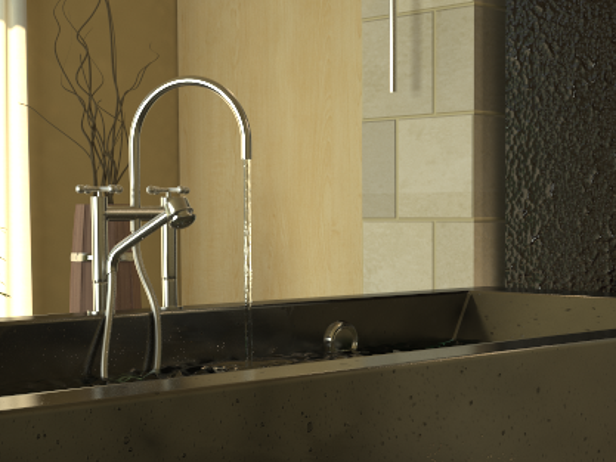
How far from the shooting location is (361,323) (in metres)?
2.97

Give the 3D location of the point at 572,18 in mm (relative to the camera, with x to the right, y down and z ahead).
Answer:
(713, -572, 3534)

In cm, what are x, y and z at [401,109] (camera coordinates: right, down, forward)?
(28, -37, 399)

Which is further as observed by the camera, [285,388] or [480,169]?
[480,169]

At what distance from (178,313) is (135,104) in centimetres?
272

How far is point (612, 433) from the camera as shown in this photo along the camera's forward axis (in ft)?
6.48

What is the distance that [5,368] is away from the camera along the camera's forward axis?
238 centimetres

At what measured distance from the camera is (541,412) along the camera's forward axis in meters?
1.86

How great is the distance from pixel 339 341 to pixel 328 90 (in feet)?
6.37

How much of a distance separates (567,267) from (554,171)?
266 mm

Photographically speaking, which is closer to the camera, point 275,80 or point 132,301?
point 132,301

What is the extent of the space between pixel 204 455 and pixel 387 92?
106 inches

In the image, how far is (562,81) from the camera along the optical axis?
11.7 feet

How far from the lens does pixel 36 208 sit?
16.2ft

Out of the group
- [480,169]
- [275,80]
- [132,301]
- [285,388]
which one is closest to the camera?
[285,388]

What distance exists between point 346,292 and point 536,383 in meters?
2.81

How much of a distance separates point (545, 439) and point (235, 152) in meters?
3.35

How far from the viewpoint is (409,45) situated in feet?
13.0

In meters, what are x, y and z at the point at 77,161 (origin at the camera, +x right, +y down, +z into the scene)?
(-0.87, -0.26, 5.06)

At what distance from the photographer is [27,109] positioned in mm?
4871

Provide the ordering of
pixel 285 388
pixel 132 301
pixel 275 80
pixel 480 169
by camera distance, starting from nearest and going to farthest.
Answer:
1. pixel 285 388
2. pixel 480 169
3. pixel 132 301
4. pixel 275 80

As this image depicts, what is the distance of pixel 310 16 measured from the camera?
188 inches
